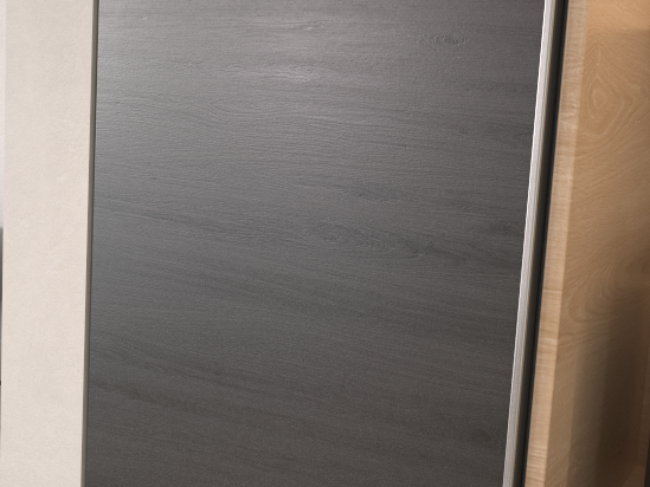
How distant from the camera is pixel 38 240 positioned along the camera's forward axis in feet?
4.68

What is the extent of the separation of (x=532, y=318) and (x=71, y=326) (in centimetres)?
63

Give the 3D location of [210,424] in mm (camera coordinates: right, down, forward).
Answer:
(-146, 231, 1334)

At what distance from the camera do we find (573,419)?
124 centimetres

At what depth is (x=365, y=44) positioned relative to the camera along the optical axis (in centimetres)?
118

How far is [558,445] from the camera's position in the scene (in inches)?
46.5

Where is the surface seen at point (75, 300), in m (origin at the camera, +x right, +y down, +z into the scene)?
(-0.34, 0.08, 1.41)

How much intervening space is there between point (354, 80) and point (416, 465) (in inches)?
17.5

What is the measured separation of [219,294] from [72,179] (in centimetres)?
27

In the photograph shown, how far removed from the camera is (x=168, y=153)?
132cm

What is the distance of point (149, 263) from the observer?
1.35m

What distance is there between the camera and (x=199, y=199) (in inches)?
51.2

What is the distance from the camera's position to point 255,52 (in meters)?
1.24

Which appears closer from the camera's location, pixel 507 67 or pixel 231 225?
pixel 507 67

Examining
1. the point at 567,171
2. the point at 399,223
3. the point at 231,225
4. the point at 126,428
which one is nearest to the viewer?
the point at 567,171

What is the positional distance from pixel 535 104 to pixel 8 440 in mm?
890

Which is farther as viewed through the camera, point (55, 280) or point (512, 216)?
point (55, 280)

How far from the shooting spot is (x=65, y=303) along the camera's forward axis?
1.42 m

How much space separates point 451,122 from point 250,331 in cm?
36

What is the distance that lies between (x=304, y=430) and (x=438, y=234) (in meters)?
0.30

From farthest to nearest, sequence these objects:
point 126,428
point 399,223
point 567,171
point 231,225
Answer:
point 126,428 → point 231,225 → point 399,223 → point 567,171

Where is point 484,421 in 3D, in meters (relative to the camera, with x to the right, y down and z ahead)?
(0.18, 0.20, 1.16)
